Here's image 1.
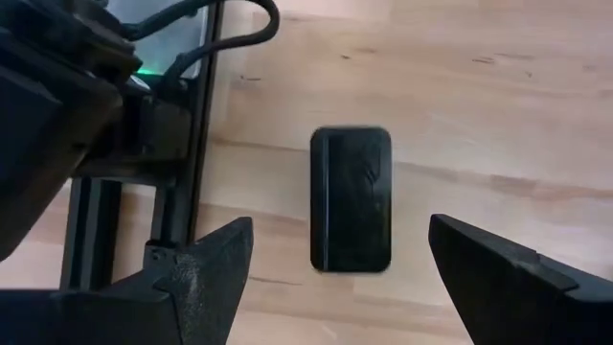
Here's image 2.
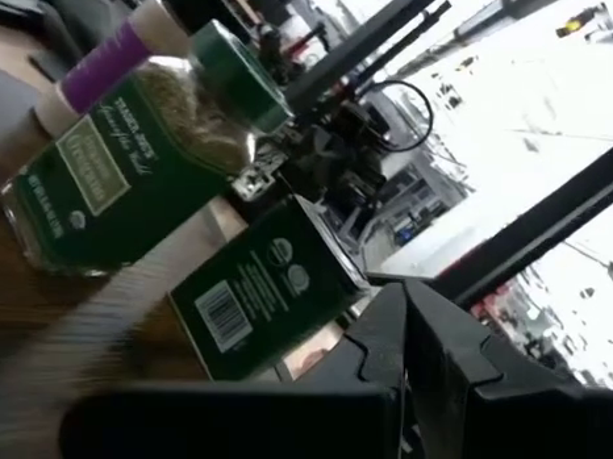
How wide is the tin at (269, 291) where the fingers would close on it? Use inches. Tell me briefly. The tin at (269, 291) has a width of 2.3 inches.
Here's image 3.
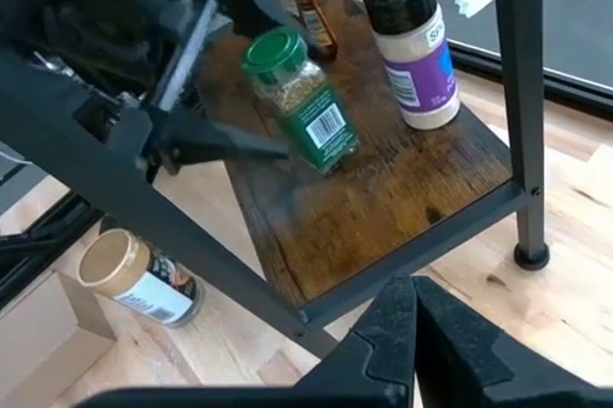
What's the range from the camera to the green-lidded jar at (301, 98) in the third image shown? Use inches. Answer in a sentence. From the lens, the green-lidded jar at (301, 98) in the third image shown is about 12.4 inches away.
